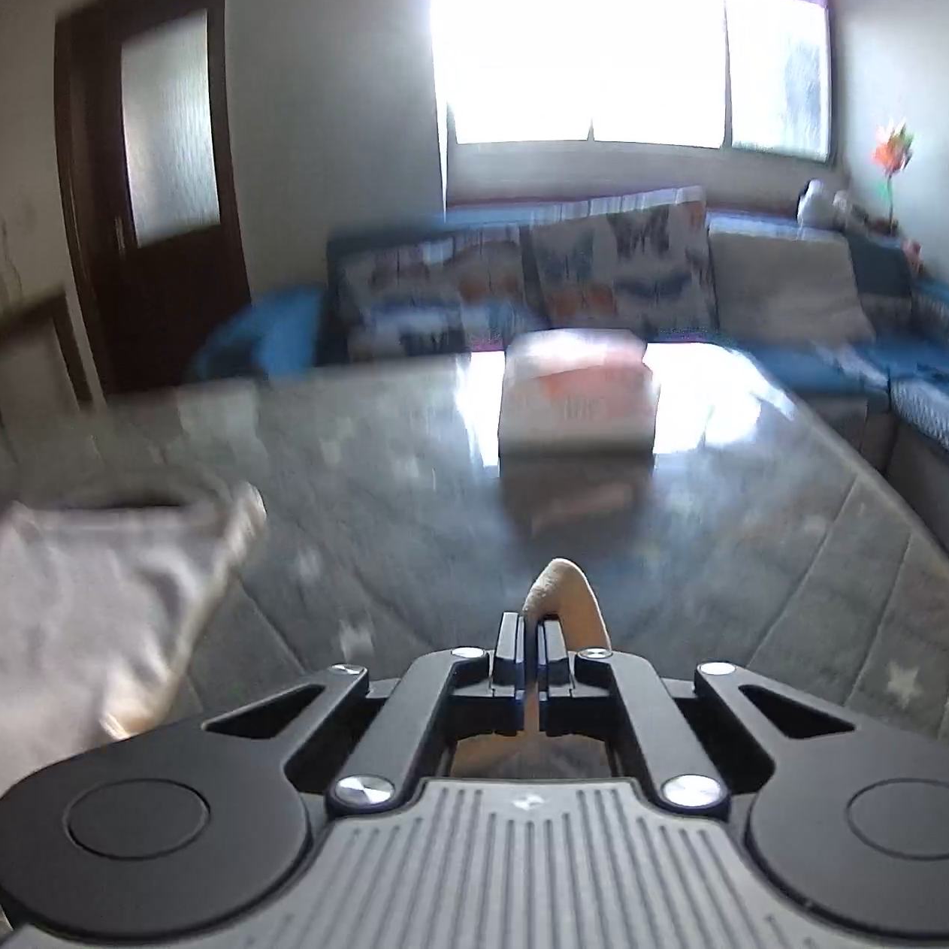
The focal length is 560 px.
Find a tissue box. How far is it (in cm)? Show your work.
Position in the image: (575, 391)
Endpoints: (502, 391), (658, 390)
Size in pixels = sqrt((658 - 502)**2 + (391 - 390)**2) = 156 px
Physical size ~ 11.7 cm
Distance = focal length * physical size / size in pixels = 560 * 11.7 / 156 = 42.0 cm
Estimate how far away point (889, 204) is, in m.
2.006
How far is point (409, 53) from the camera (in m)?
1.504
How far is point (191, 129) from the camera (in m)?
1.720
